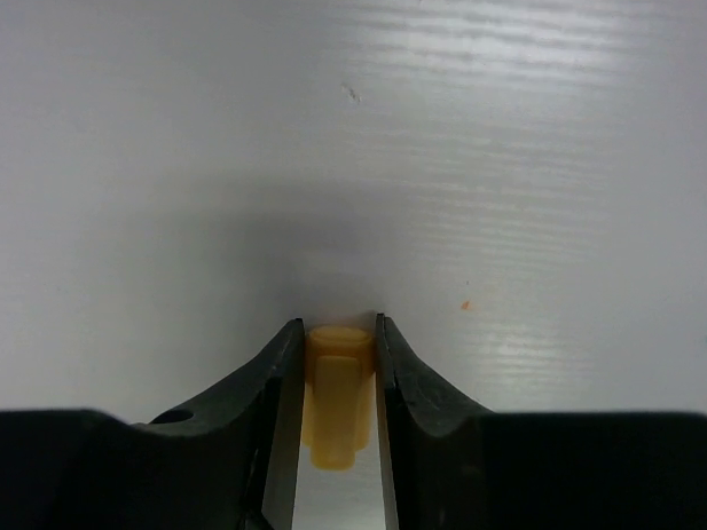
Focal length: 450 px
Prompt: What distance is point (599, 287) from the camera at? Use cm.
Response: About 14.7 cm

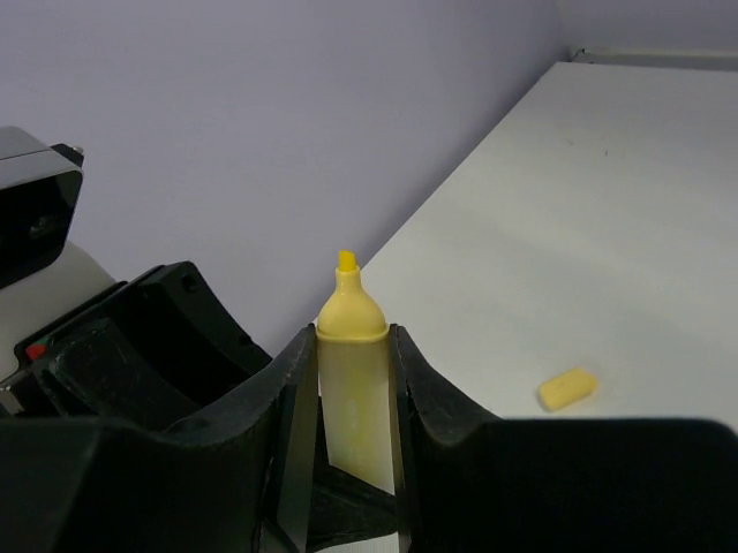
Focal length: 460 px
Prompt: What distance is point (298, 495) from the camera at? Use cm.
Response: About 9.9 cm

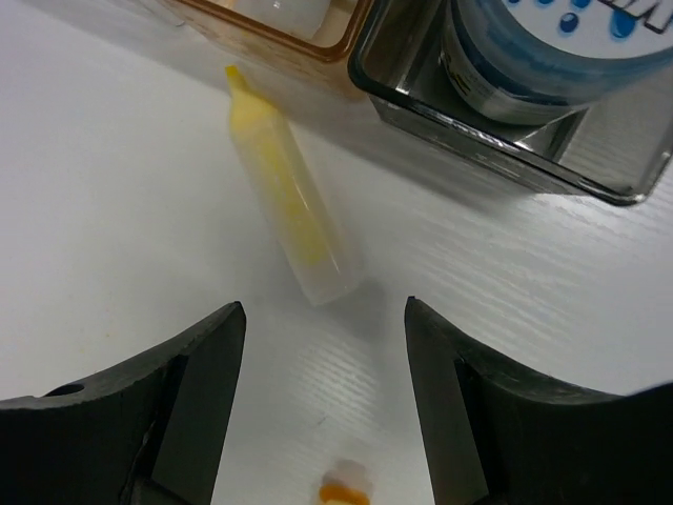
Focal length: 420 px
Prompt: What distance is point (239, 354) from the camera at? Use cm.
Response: About 14.1 cm

